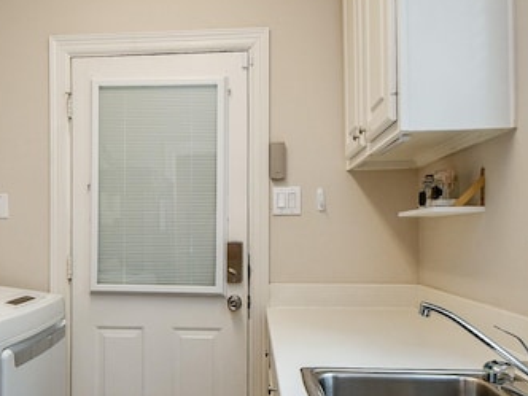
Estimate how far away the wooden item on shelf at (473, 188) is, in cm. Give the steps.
Endpoints: (484, 168), (454, 205)
Physical size ≈ 15.2 cm
Size in the image = √((484 − 454)² + (205 − 168)²) = 48 px
Focal length ≈ 430 px
Depth = focal length × physical size / size in the image = 430 × 15.2 / 48 = 136.2 cm
